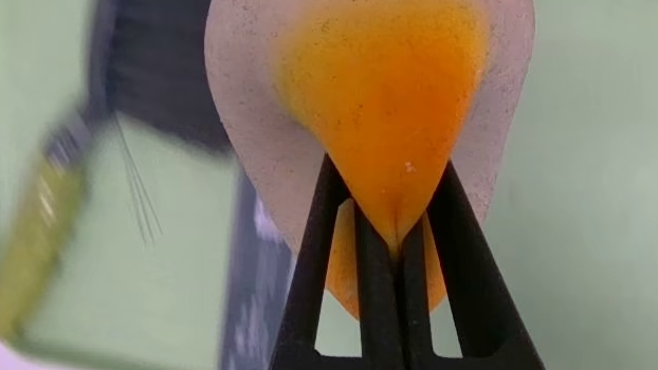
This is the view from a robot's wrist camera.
Q1. The spot at pixel (x=604, y=99) vs the spot at pixel (x=167, y=359): is the first one farther from the camera?
A1. No

Q2. I want to know how far the spot at pixel (x=475, y=250) is from the camera.
A2. 9.2 centimetres

Q3. For this image, determine the depth of the spot at pixel (x=162, y=91).
A3. 28.0 centimetres

Q4. Along the viewing direction, how far away is the spot at pixel (x=565, y=144)?
A4. 27.2 centimetres

Q5. Check which of the spot at pixel (x=607, y=43) and the spot at pixel (x=226, y=270) is farther from the camera.
A5. The spot at pixel (x=226, y=270)

